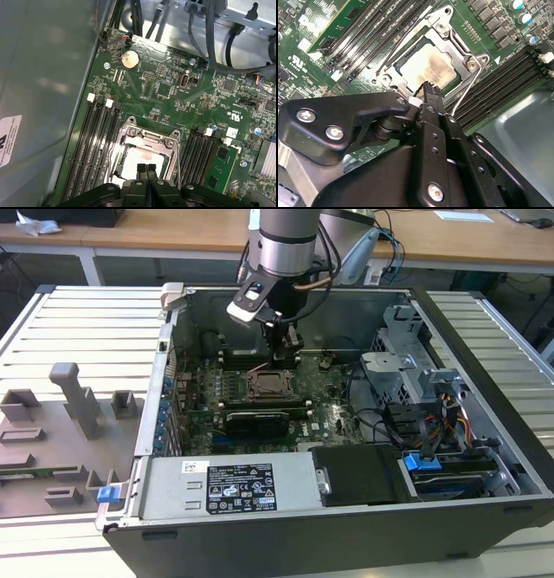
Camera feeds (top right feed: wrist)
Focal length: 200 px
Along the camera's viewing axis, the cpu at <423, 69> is 18.6 cm out.
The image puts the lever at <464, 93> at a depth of 18.5 cm.
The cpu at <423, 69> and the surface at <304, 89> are 12.6 cm apart.
